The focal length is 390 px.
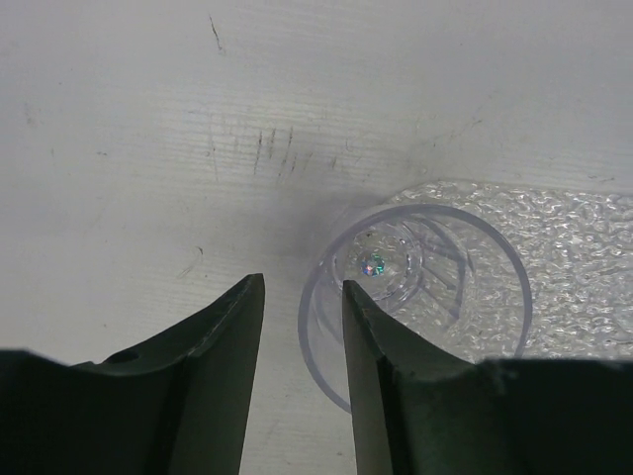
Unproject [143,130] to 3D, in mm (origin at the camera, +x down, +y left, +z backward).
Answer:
(-60, 92, -207)

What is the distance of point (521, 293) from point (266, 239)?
0.16 meters

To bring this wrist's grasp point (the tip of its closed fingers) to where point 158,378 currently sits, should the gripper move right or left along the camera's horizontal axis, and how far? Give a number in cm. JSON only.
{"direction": "left", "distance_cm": 1.7}

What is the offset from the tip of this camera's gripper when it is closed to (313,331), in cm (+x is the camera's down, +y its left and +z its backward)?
(3.6, -0.4, -8.5)

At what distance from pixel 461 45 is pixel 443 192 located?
0.259ft

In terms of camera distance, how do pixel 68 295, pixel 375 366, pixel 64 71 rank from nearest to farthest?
1. pixel 375 366
2. pixel 64 71
3. pixel 68 295

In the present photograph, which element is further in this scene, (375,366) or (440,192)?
(440,192)

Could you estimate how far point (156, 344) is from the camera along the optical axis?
0.271 feet

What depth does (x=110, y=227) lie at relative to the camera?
21.7 cm

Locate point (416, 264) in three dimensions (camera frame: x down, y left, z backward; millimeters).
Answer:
(13, -60, -228)

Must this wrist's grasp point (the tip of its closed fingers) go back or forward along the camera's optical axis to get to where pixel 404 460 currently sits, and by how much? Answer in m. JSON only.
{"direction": "back", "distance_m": 0.092}

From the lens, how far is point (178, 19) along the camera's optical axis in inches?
7.79

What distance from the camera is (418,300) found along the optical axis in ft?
0.76

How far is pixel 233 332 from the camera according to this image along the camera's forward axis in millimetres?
100

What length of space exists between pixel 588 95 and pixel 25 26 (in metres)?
0.30

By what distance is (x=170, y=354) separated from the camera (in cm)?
7.6

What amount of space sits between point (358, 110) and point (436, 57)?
0.05m

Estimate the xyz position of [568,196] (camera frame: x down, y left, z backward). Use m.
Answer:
(-0.027, -0.148, -0.225)

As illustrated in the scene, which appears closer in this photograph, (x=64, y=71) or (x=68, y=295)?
(x=64, y=71)

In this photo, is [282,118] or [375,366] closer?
[375,366]

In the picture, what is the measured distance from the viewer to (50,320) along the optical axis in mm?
225

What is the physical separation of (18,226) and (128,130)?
0.08m

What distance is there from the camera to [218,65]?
20.3cm

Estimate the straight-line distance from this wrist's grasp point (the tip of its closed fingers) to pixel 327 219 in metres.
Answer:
0.08

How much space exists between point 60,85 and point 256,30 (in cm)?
10.7

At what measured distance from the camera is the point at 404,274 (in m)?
0.23

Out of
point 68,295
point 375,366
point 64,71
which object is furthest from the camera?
point 68,295
